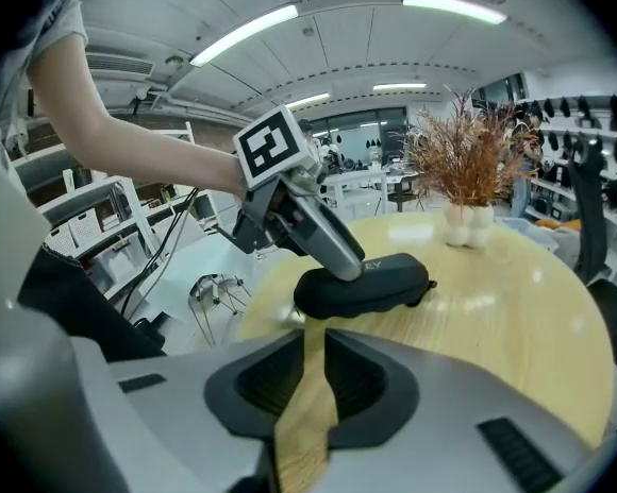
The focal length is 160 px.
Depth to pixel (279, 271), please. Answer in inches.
Roughly 12.4 in.
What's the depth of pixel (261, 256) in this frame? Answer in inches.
The camera is 84.2 in from pixel (261, 256).
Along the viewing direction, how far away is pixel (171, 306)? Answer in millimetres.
Maybe 588 mm.
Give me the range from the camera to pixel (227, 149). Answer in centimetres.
Pixel (227, 149) sits about 308.9 cm away.
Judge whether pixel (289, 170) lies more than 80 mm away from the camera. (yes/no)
Yes.
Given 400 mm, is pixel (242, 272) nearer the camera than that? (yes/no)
No.
